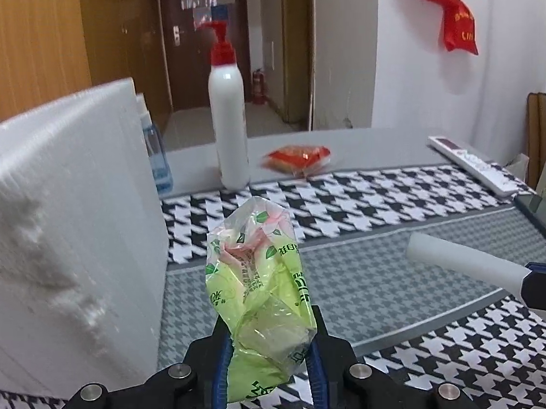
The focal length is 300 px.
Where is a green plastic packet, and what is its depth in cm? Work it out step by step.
Location: (254, 275)
Edges: (213, 305), (306, 287)
Apparent span = sqrt((306 - 213)^2 + (305 - 287)^2) = 95 px
True span ≈ 3.6 cm
Distance from the camera = focal length * true span / apparent span = 300 * 3.6 / 95 = 11.4 cm
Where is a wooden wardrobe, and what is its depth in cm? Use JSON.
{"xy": [88, 25], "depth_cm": 88.6}
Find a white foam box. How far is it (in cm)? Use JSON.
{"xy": [26, 253], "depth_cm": 7.6}
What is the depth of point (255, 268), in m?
0.116
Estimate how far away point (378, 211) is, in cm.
31.2
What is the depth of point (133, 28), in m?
1.620
